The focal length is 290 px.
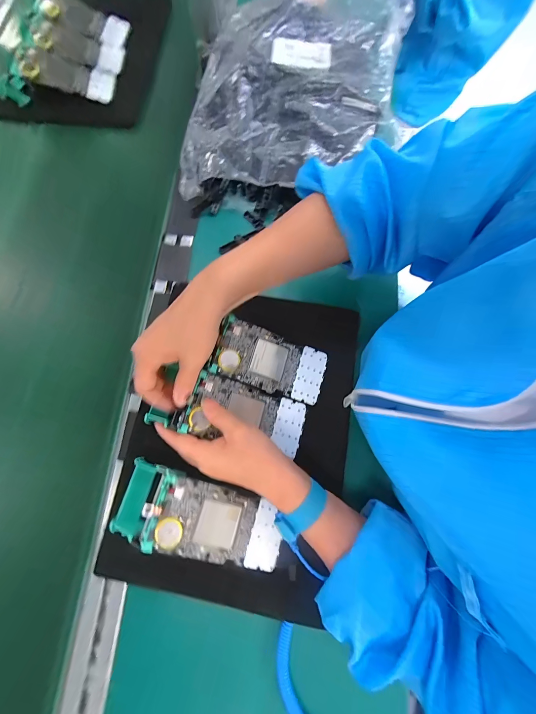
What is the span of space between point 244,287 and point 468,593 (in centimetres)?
27.2

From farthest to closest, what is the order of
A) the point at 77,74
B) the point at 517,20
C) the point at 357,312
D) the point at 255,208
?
the point at 517,20 → the point at 77,74 → the point at 255,208 → the point at 357,312

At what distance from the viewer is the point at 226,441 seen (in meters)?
0.282

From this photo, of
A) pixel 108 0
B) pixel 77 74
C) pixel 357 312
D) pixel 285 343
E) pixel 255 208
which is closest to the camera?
pixel 285 343

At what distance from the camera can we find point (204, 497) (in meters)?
0.292

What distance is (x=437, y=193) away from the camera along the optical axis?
0.772 ft

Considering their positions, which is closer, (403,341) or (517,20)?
(403,341)

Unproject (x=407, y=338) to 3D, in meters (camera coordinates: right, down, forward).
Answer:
(0.120, -0.016, 0.254)

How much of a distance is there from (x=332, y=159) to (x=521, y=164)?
0.878 ft

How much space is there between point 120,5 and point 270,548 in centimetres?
94.4

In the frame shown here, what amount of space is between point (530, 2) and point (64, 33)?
0.939m

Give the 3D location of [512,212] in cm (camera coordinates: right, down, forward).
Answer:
(16.6, -9.7, 19.9)

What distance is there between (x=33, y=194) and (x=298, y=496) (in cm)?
68.9

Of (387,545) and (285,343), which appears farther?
(285,343)

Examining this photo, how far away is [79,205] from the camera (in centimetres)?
56.7

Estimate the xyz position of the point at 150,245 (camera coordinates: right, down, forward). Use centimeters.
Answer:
(-25.6, -24.1, 64.0)

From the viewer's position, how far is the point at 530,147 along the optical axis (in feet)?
0.607

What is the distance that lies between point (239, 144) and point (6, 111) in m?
0.426

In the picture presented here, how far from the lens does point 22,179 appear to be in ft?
1.751

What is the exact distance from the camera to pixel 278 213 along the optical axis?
0.438 metres

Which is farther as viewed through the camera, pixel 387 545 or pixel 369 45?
pixel 369 45

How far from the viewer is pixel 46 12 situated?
0.496m

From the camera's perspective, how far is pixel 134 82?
546 mm
